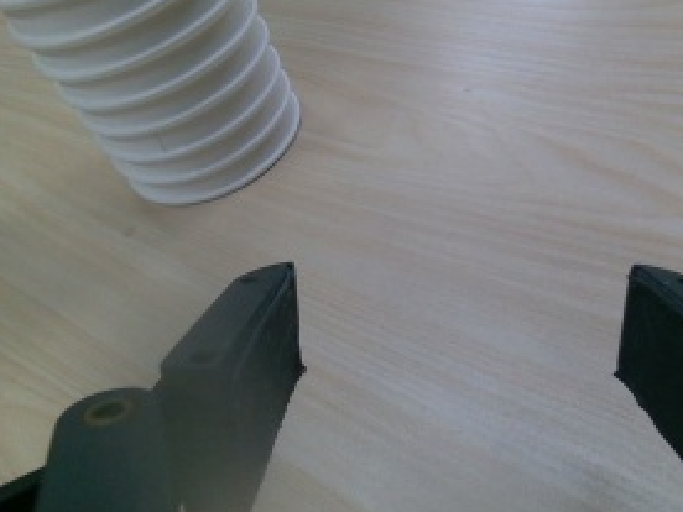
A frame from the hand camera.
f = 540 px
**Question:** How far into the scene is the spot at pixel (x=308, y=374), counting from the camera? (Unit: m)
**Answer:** ~0.17 metres

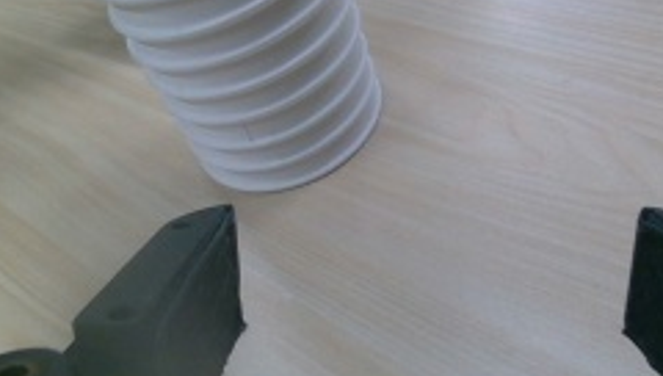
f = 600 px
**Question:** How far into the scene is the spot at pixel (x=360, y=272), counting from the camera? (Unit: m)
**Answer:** ~0.21 metres

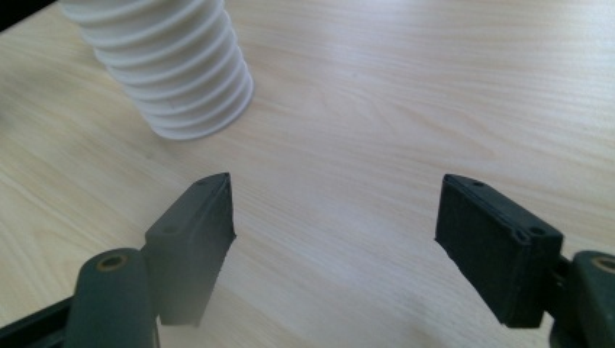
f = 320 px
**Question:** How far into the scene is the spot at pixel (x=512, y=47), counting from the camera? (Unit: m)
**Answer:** ~0.22 metres

